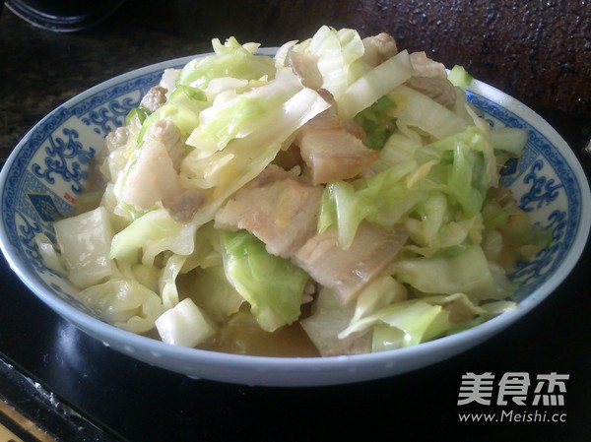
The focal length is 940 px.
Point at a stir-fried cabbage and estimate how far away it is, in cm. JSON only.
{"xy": [272, 179], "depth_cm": 32.9}
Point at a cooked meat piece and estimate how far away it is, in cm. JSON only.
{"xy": [351, 259], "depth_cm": 31.7}
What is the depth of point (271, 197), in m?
0.324
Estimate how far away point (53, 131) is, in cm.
39.8
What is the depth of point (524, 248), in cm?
35.5
